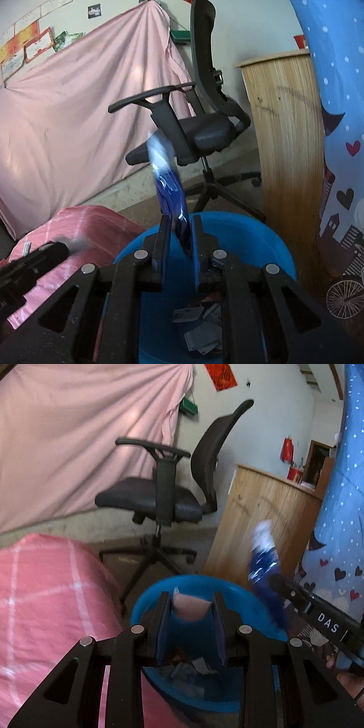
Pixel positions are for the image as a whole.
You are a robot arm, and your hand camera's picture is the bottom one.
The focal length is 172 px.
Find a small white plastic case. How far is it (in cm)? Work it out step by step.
Pixel: (190, 609)
Opposite edges: (172, 600), (205, 614)
Span in pixels = √((205 − 172)² + (614 − 600)²) = 36 px
Real span ≈ 2.6 cm
Distance = focal length × real span / span in pixels = 172 × 2.6 / 36 = 12.4 cm
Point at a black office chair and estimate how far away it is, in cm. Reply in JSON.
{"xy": [161, 498], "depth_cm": 50.9}
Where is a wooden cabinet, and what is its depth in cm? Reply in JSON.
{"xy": [257, 519], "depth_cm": 59.9}
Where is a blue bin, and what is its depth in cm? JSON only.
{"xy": [202, 585], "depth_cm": 34.5}
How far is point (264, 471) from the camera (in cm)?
52.8
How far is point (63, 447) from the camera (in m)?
0.614
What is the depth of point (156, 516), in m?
0.546
